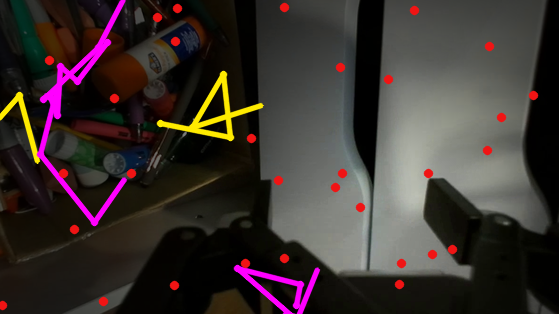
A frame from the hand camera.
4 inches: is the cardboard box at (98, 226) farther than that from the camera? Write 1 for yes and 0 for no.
1
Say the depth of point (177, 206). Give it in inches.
about 14.6 inches
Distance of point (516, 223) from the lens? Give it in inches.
about 4.6 inches
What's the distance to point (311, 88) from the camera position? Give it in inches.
about 9.2 inches
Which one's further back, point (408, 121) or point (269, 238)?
point (408, 121)
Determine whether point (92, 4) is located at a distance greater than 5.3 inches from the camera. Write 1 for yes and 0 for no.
1
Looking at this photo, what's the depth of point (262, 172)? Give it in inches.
about 10.8 inches
